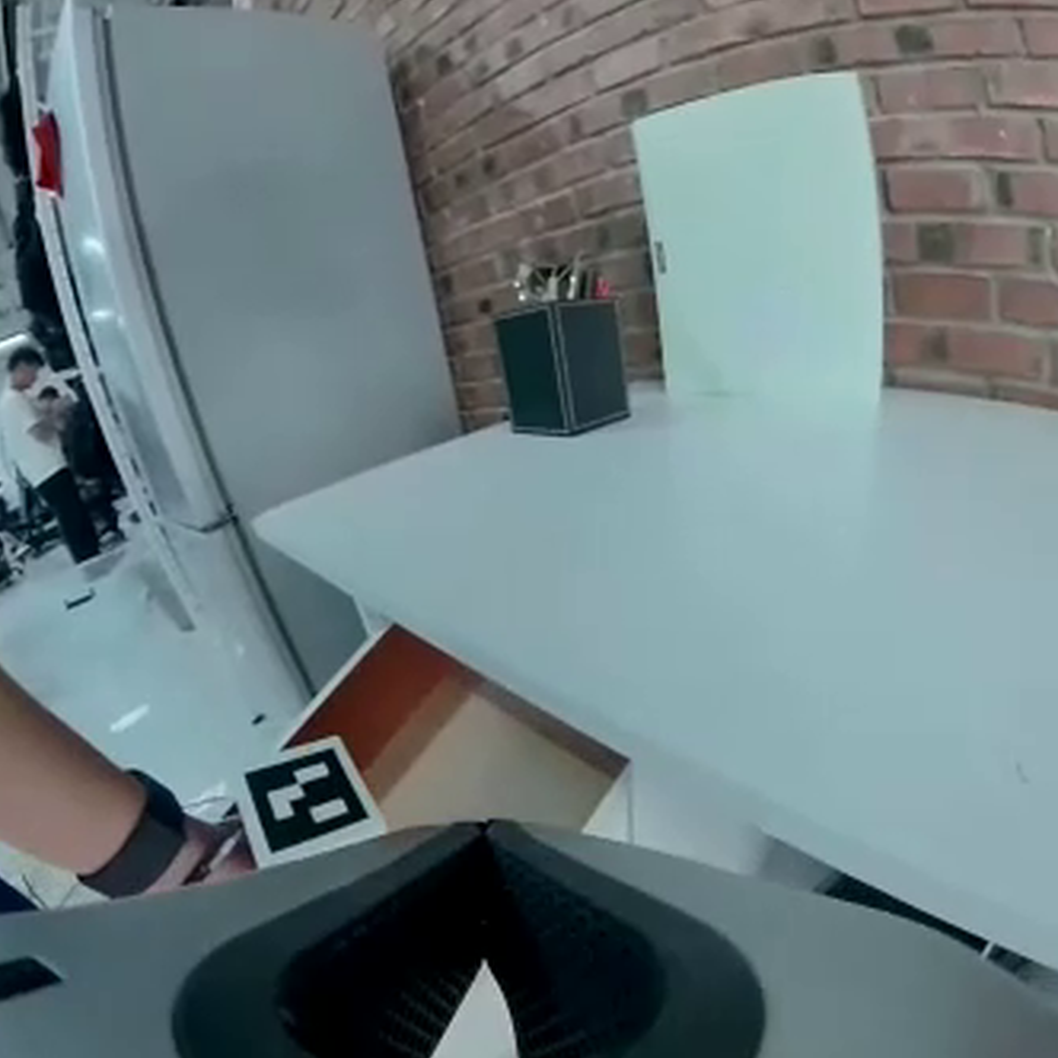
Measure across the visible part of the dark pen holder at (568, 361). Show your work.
True size: about 10.9 cm
Edges: (504, 377), (621, 359)
Size in pixels = sqrt((621 - 504)^2 + (377 - 359)^2) = 118 px
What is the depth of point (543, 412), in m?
0.426
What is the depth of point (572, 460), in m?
0.368
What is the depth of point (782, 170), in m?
0.339
